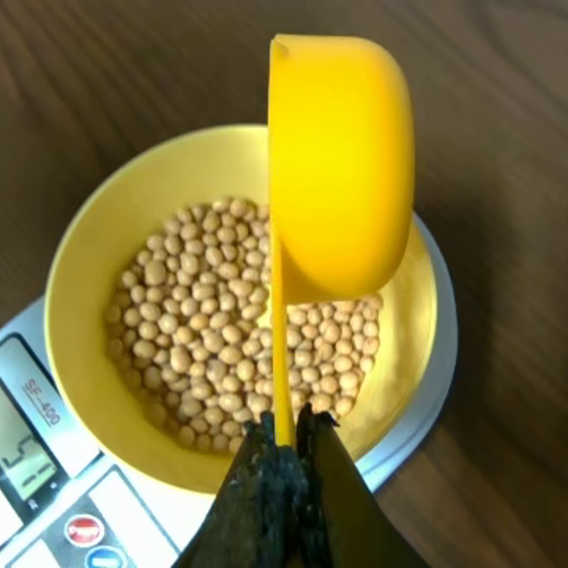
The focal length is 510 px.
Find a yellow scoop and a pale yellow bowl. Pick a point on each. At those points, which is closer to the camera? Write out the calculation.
Yellow scoop: at (340, 111), depth ≈ 10.5 cm
Pale yellow bowl: at (207, 166), depth ≈ 18.5 cm
Comparison: 10.5 < 18.5
Closer to the camera: yellow scoop
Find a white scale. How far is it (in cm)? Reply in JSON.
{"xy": [56, 507], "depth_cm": 19.5}
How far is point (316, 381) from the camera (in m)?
0.181
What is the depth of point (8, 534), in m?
0.194
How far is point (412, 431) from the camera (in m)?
0.185
